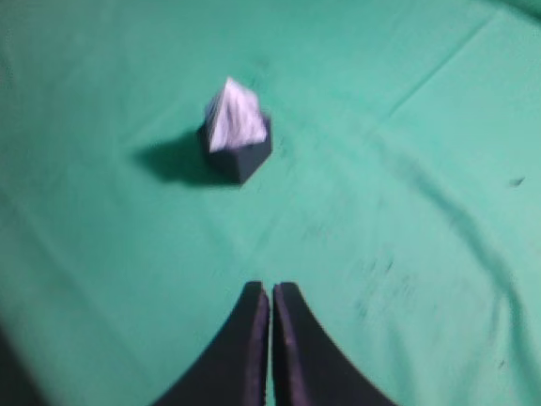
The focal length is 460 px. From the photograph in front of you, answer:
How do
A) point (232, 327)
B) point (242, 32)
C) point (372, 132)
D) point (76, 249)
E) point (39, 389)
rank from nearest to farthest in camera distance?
1. point (232, 327)
2. point (39, 389)
3. point (76, 249)
4. point (372, 132)
5. point (242, 32)

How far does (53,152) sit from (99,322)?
0.231 m

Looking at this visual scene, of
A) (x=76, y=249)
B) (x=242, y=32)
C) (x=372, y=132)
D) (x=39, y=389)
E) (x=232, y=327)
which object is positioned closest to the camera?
(x=232, y=327)

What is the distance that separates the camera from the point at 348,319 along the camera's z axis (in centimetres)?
45.1

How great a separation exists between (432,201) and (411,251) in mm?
69

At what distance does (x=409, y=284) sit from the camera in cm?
46.7

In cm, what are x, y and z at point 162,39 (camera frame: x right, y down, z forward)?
(-16.0, -24.1, 66.9)

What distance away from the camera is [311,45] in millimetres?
658

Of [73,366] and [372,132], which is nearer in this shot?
[73,366]

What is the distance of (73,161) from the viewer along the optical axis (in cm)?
55.0

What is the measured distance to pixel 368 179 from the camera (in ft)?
1.756

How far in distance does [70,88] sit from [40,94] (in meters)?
0.039

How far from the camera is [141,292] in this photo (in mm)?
458

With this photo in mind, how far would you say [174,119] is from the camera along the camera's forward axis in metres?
0.581

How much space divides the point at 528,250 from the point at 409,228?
0.117 metres

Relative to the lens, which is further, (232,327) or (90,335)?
(90,335)

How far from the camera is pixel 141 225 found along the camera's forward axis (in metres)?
0.500

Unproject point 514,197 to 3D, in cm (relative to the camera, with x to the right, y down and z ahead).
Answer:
(26.9, -0.6, 51.4)

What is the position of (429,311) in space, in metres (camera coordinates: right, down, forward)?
(0.153, 0.104, 0.451)

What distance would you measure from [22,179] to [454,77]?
55.9 centimetres

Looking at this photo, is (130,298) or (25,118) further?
(25,118)

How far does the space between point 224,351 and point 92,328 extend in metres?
0.403

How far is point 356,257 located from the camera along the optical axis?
483 mm
